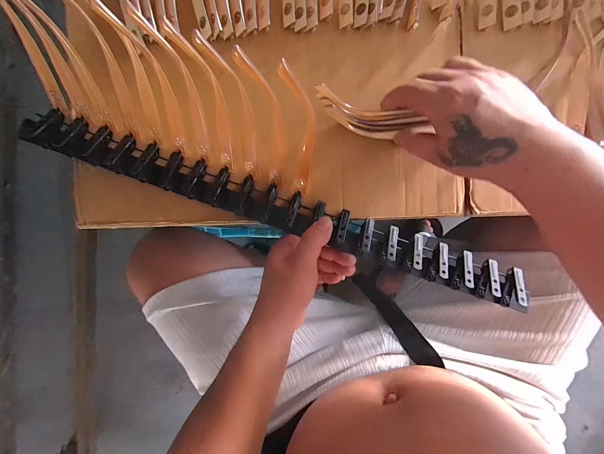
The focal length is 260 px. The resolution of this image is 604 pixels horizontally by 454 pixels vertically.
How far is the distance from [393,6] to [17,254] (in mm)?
985

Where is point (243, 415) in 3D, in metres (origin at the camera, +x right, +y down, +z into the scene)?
(-0.055, 0.177, 0.249)

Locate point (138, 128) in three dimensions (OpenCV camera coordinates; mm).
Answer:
(-181, -109, 293)

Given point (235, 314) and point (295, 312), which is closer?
point (295, 312)

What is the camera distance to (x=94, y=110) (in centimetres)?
28.7

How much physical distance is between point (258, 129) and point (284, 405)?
1.074 feet

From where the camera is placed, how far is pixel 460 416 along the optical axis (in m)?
0.237

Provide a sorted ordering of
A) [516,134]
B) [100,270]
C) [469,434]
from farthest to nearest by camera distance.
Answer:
1. [100,270]
2. [469,434]
3. [516,134]

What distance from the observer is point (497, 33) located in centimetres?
29.7

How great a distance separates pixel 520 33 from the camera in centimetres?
29.4

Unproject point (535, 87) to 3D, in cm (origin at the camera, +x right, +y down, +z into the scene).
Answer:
(26.1, -15.6, 29.5)

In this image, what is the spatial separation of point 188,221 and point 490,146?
300 millimetres

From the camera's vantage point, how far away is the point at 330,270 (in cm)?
31.5

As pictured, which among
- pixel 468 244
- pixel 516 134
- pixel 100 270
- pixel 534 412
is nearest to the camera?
pixel 516 134

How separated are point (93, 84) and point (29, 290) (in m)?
0.779

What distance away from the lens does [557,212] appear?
19.9cm

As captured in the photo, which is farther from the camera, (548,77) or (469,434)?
(548,77)

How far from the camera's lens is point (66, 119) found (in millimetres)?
298

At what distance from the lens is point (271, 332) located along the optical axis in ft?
0.835

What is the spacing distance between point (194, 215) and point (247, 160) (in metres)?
0.089

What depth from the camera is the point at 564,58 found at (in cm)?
29.1

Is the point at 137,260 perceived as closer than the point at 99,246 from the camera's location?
Yes

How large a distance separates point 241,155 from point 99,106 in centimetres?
16.0
